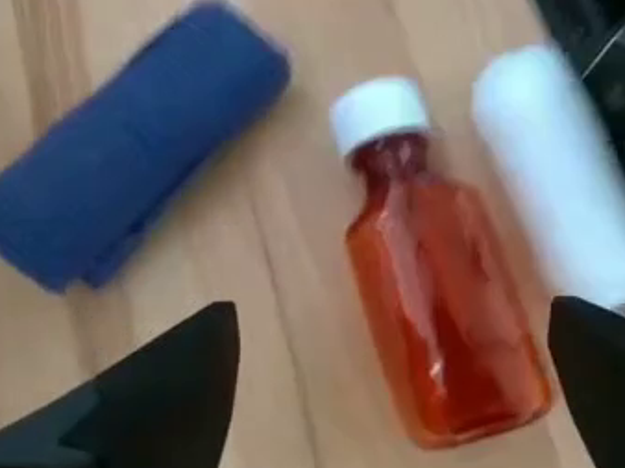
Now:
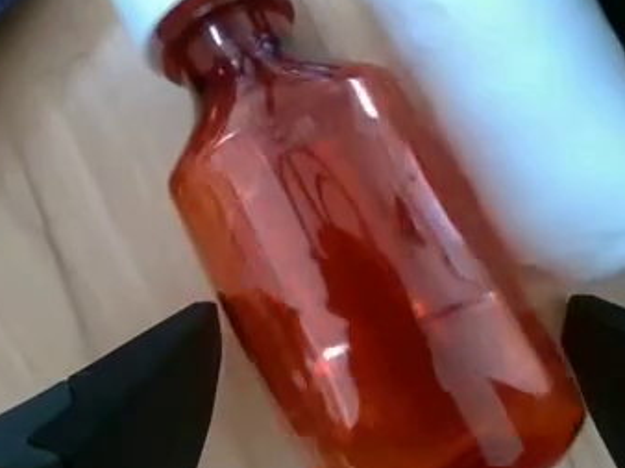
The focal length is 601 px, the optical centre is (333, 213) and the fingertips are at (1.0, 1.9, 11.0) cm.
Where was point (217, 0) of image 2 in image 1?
[388, 139]
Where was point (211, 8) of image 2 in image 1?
[384, 143]
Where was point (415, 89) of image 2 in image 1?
[500, 195]
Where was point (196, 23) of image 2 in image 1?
[375, 149]
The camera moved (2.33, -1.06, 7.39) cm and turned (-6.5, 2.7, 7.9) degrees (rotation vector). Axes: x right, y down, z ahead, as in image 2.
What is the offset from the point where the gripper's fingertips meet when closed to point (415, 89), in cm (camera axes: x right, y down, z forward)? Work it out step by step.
Same point in image 1: (500, 195)
Lens distortion: small
Corrected for the turn = (500, 195) rotated by (6.5, -2.7, -7.9) degrees = (463, 106)
Disparity in x = 463 - 415 = 48 px
Pixels from centre = 463 - 333 = 130 px
Depth = (focal length · move right - pixels from centre · move ahead) / disparity = (601 · 2.33 - 130 · 7.39) / 48 = (1400.33 - 960.7) / 48 = 439.63 / 48 = 9.2 cm
Right of the camera = (x - centre x) · depth / focal length = (415 - 333) · 9.2 / 601 = 1.3 cm
Down from the camera = (y - centre y) · depth / focal length = (89 - 213) · 9.2 / 601 = -1.9 cm
From the fingertips = (right, down, depth) - fingertips = (1.3, -1.9, 9.2) - (1.0, 1.9, 11.0) = (0.3, -3.8, -1.8) cm
Between the fingers? no
